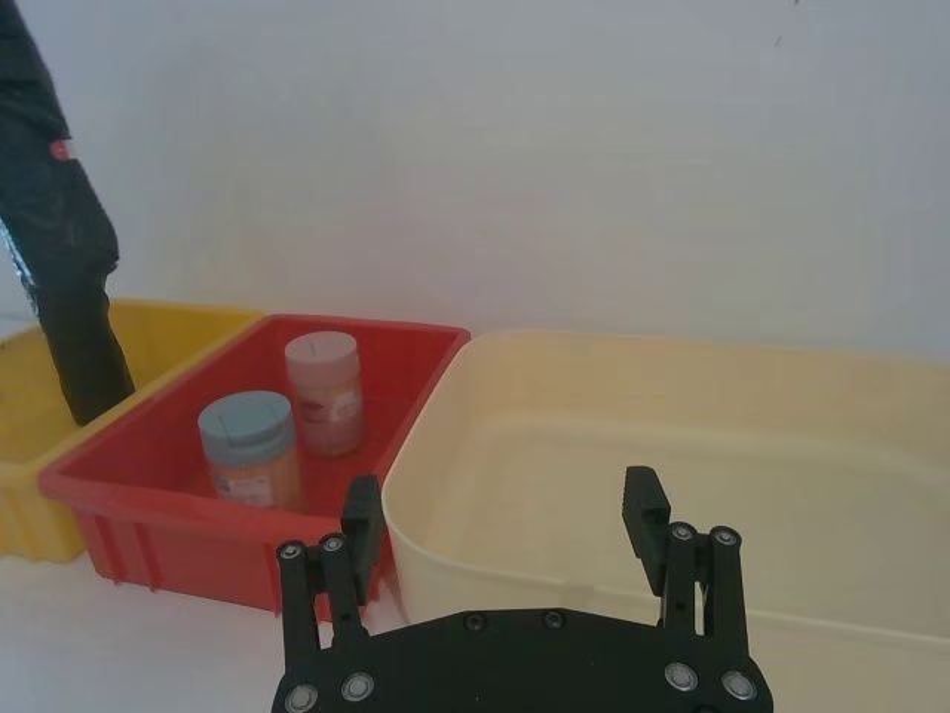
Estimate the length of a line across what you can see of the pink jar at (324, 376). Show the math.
Real size: about 8.7 cm
Endpoints: (319, 333), (334, 454)
Size in pixels = sqrt((334 - 319)^2 + (454 - 333)^2) = 122 px
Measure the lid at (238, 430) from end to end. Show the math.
Real size: about 4.6 cm
Endpoints: (201, 436), (291, 422)
Size in pixels = sqrt((291 - 201)^2 + (436 - 422)^2) = 91 px
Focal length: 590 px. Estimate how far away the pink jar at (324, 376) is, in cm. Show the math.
Depth = focal length * real size / size in pixels = 590 * 8.7 / 122 = 42.1 cm
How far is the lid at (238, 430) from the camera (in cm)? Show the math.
Depth = focal length * real size / size in pixels = 590 * 4.6 / 91 = 29.8 cm
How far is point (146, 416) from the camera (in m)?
0.358
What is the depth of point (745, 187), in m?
0.453
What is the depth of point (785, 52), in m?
0.414
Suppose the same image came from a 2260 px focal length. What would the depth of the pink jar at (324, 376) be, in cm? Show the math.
Depth = focal length * real size / size in pixels = 2260 * 8.7 / 122 = 161.2 cm
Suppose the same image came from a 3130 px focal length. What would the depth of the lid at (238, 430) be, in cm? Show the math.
Depth = focal length * real size / size in pixels = 3130 * 4.6 / 91 = 158.2 cm
